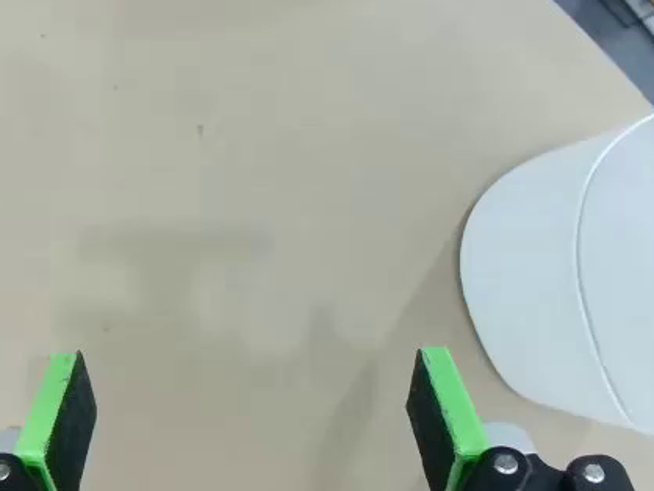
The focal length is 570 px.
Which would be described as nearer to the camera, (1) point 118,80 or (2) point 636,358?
(2) point 636,358

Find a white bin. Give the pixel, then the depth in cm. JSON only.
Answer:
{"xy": [584, 296], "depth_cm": 19.2}

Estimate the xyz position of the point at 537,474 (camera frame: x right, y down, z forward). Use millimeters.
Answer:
(40, 44, 98)

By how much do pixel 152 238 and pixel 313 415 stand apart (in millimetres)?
108

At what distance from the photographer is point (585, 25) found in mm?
1459

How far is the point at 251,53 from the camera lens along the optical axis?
0.845 feet

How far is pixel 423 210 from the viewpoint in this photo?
278 mm

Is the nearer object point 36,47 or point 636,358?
point 636,358

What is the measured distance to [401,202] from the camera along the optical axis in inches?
10.81

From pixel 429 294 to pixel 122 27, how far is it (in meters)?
0.195

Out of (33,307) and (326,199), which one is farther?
(326,199)

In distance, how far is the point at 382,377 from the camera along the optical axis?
26.6 cm

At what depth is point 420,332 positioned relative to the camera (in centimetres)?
27.3

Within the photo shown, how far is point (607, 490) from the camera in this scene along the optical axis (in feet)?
0.286

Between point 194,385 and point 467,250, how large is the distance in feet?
0.467

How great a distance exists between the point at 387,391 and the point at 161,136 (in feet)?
0.519

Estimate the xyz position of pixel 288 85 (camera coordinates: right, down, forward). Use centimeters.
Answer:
(-1.8, -7.6, 26.2)

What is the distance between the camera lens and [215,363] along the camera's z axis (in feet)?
0.803
